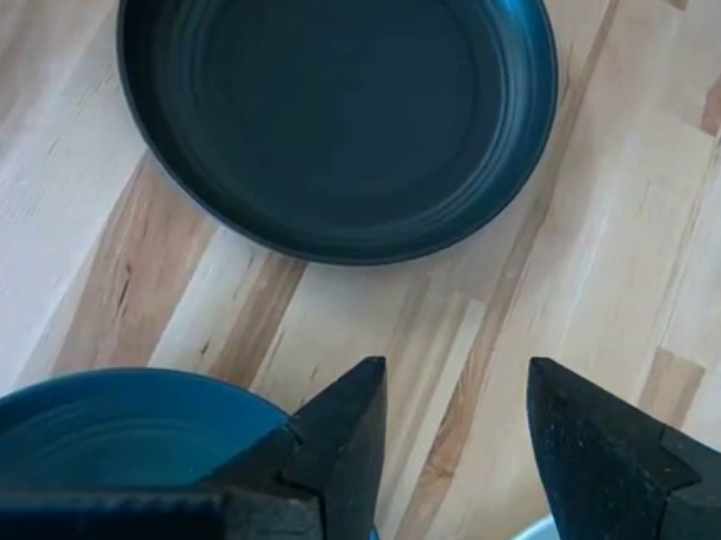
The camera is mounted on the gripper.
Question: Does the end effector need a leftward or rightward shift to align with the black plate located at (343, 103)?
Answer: left

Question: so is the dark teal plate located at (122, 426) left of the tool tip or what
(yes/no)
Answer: yes

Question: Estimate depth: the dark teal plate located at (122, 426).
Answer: 216 mm

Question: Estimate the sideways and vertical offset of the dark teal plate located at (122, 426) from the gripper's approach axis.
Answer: 129 mm to the left; 71 mm down

